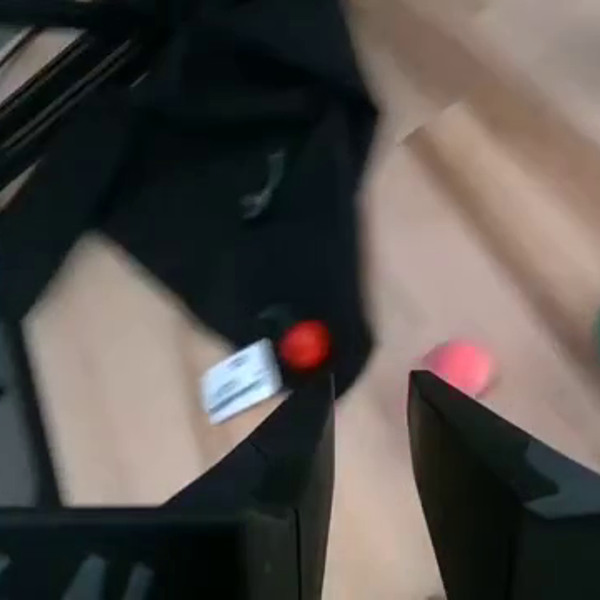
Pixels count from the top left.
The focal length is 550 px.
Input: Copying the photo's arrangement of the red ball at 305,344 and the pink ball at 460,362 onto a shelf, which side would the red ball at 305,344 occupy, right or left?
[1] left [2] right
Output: [1]
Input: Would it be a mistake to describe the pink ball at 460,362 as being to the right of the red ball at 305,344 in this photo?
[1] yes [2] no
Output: [2]
